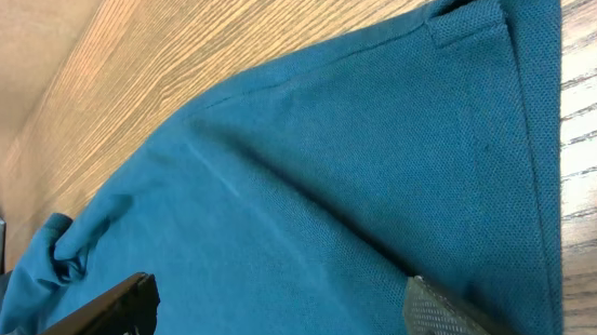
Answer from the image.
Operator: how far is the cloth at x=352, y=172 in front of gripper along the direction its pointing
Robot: 81 millimeters
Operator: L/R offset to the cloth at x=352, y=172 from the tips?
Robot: Right: 34 millimeters
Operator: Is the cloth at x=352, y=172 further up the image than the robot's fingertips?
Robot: Yes
